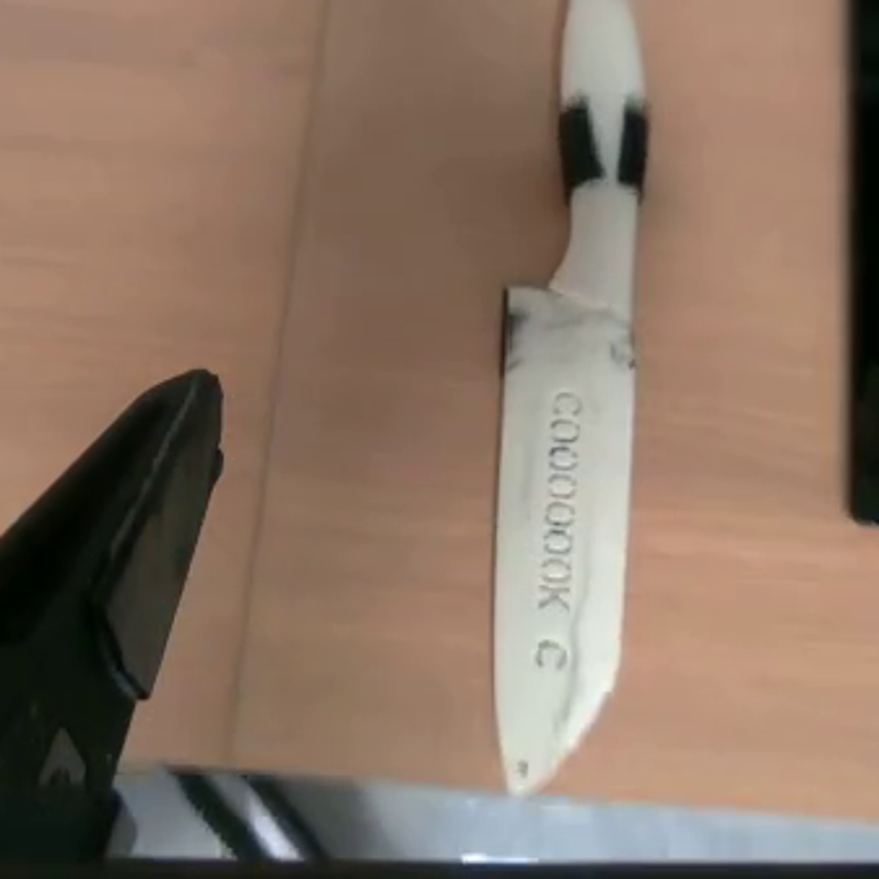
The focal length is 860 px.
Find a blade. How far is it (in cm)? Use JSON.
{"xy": [570, 349], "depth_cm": 30.1}
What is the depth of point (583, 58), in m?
0.323
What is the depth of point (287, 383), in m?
0.311
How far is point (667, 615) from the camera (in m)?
0.298
